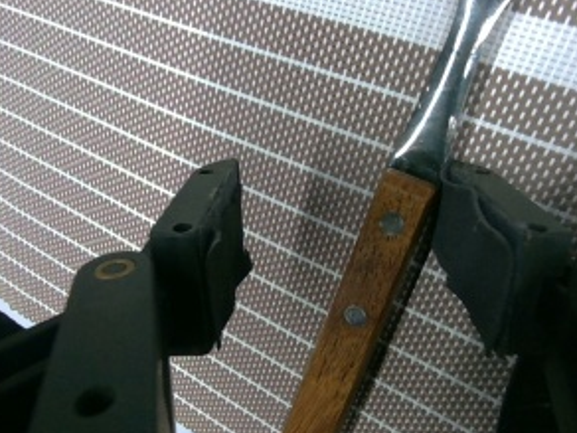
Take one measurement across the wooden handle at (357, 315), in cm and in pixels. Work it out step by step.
Physical span ≈ 1.4 cm
Edges: (333, 305), (382, 325)
Span in pixels = √((382 − 333)² + (325 − 305)²) = 53 px
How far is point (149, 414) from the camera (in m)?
0.047
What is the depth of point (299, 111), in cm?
11.7
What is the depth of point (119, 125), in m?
0.146
